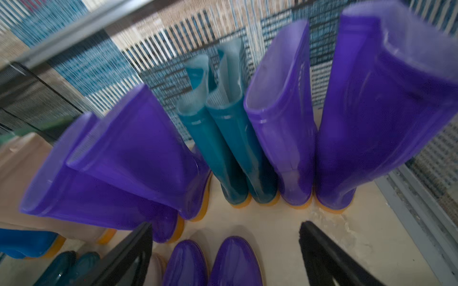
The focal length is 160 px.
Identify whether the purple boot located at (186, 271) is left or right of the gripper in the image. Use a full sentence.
Relative to my fingers, the purple boot located at (186, 271) is on my left.
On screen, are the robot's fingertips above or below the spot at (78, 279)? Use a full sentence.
In the frame, the robot's fingertips are above the spot at (78, 279).
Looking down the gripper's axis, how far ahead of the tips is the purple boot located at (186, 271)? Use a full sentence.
Ignoring sideways offset, the purple boot located at (186, 271) is ahead of the fingertips along the gripper's axis by 4.0 in.
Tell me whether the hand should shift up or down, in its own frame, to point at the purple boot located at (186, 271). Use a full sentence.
In the tool frame, pointing straight at the purple boot located at (186, 271) requires the gripper to move down.
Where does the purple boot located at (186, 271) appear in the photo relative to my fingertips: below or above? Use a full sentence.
In the photo, the purple boot located at (186, 271) is below the fingertips.
